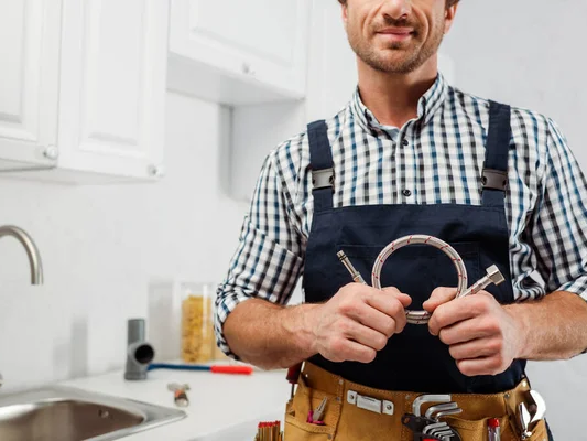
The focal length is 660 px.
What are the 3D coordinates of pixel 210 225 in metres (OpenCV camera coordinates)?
(-0.31, 0.02, 2.46)

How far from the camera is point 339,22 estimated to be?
7.98 ft

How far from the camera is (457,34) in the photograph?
3.08 meters

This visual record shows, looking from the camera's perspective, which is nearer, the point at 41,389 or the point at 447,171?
the point at 447,171

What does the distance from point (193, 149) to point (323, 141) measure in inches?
49.5

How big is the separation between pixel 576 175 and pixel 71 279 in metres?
1.43

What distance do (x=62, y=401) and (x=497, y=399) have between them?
3.85ft

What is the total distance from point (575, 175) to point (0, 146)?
1.15 metres

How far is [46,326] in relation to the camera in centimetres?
188

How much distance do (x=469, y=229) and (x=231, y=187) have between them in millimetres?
1550

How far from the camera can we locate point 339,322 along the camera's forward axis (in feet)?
2.98

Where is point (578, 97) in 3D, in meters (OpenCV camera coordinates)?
(1.18, -0.51, 2.71)

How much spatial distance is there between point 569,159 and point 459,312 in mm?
448

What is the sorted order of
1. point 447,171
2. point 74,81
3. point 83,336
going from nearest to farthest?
point 447,171 < point 74,81 < point 83,336

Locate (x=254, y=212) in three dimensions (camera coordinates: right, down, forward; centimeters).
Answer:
(-7, -2, 125)

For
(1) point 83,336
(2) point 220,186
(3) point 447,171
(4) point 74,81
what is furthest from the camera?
(2) point 220,186

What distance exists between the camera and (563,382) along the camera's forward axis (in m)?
2.71

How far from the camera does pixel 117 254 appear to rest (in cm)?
209

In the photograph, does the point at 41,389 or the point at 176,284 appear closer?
the point at 41,389

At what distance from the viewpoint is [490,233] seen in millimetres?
1063

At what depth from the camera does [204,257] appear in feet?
7.96

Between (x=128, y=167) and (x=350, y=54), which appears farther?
(x=350, y=54)

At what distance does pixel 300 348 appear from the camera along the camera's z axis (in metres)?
1.02
